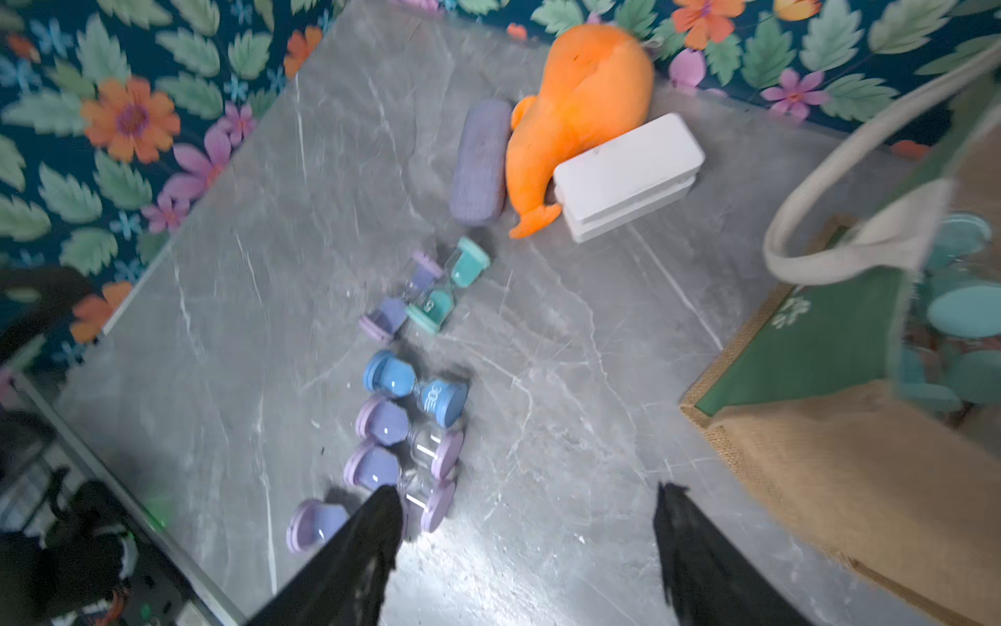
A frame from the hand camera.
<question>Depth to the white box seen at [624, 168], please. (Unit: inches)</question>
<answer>14.0</answer>
